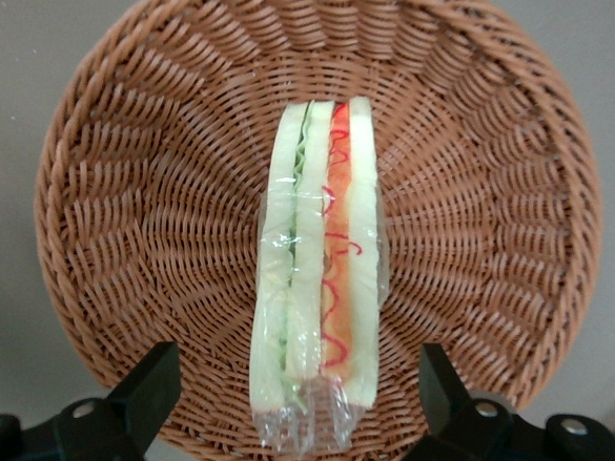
What's the offset between my fingertips and the round brown basket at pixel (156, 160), per axis of my own frame? Reply in plain English.
=> To get to the round brown basket: 95 mm left, 73 mm up and 97 mm forward.
